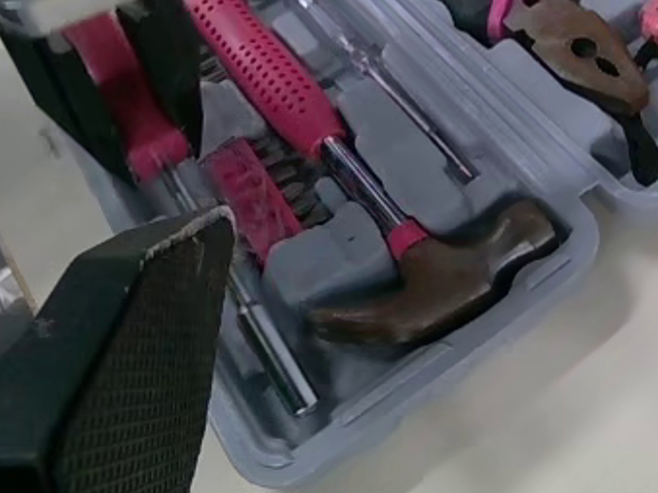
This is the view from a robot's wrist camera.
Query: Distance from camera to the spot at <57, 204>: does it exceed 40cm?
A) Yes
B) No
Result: B
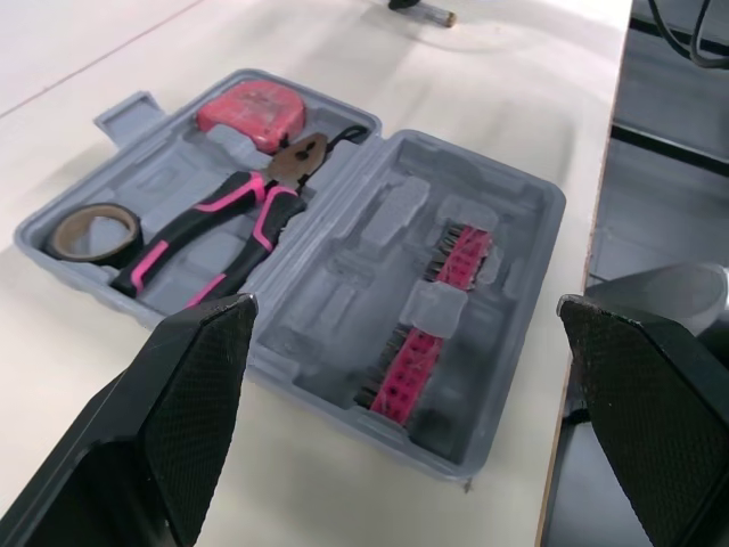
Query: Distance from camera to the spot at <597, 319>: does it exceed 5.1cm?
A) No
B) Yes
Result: B
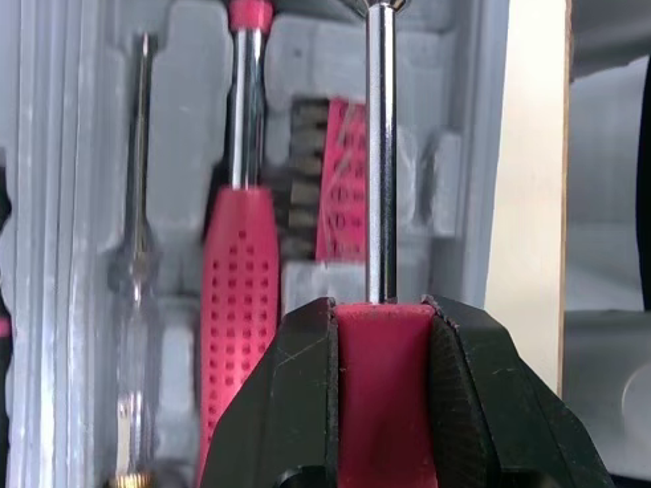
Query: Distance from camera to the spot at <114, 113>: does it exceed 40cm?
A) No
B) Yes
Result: A
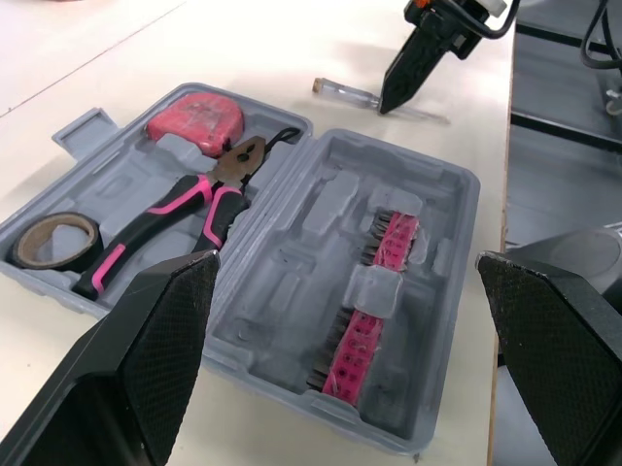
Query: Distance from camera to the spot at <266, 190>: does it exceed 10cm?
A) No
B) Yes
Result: B
